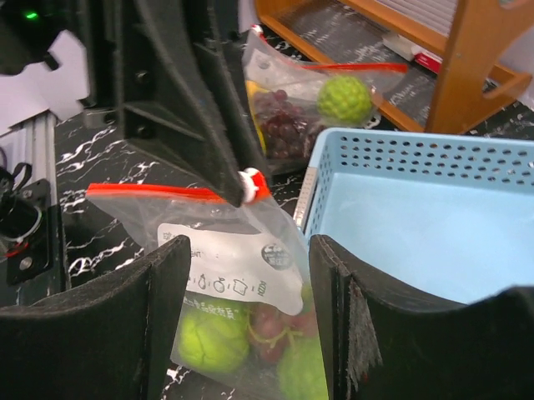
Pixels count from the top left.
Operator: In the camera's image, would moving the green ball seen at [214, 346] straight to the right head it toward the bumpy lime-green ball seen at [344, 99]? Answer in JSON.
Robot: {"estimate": "yes"}
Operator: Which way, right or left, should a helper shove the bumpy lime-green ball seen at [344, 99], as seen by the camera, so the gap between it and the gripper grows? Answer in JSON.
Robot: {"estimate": "right"}
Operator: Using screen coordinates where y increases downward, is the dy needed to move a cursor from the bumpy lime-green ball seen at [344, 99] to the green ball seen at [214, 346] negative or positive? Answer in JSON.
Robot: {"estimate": "positive"}
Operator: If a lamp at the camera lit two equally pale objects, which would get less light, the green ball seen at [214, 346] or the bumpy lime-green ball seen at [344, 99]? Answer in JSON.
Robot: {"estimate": "the bumpy lime-green ball"}
